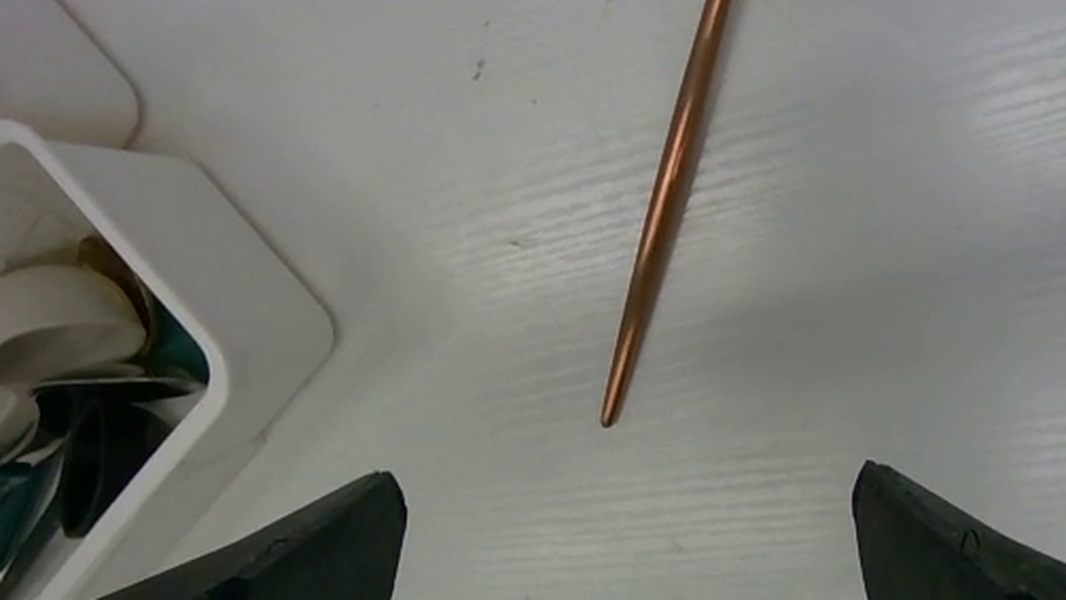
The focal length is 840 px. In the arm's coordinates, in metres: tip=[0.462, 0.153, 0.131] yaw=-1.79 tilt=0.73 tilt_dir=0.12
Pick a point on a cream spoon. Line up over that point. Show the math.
Cream spoon: at (49, 319)
Where the gripper would land: (740, 380)
Error right in the picture ≈ -0.199 m
Error up in the picture ≈ 0.020 m
Picture right, in the arm's axes = (cos(yaw), sin(yaw)) = (cos(-1.79), sin(-1.79)) = (-0.217, -0.976)
Picture up, in the arm's axes = (-sin(yaw), cos(yaw)) = (0.976, -0.217)
Move = error right * picture right + error up * picture up = -0.199 * (-0.217, -0.976) + 0.020 * (0.976, -0.217) = (0.063, 0.190) m
Target = tip + move = (0.462, 0.153) + (0.063, 0.190) = (0.525, 0.343) m
Distance to move = sqrt(0.063^2 + 0.190^2) = 0.200 m
Lined up before the move (within 0.02 m)? 0.200 >= 0.02, so no
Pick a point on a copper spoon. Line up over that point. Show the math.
Copper spoon: at (674, 162)
Where the gripper would land: (740, 380)
Error right in the picture ≈ -0.017 m
Error up in the picture ≈ 0.061 m
Picture right, in the arm's axes = (cos(yaw), sin(yaw)) = (cos(-1.79), sin(-1.79)) = (-0.217, -0.976)
Picture up, in the arm's axes = (-sin(yaw), cos(yaw)) = (0.976, -0.217)
Move = error right * picture right + error up * picture up = -0.017 * (-0.217, -0.976) + 0.061 * (0.976, -0.217) = (0.063, 0.003) m
Target = tip + move = (0.462, 0.153) + (0.063, 0.003) = (0.525, 0.156) m
Distance to move = sqrt(0.063^2 + 0.003^2) = 0.063 m
Lined up before the move (within 0.02 m)? 0.063 >= 0.02, so no
